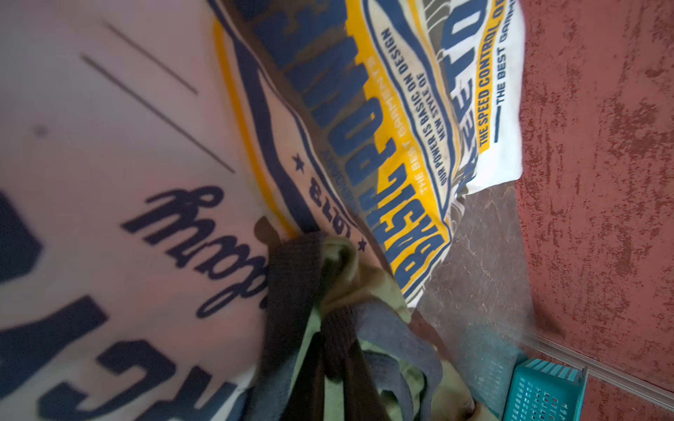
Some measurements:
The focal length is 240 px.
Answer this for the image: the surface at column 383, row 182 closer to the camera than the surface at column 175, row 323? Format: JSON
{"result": false}
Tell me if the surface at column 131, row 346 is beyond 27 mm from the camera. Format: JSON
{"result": true}
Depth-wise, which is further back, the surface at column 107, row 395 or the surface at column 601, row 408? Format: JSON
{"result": "surface at column 601, row 408"}
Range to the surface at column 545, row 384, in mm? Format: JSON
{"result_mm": 480}
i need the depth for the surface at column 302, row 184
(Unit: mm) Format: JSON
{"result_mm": 89}
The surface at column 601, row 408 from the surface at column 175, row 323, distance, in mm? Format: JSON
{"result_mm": 1079}
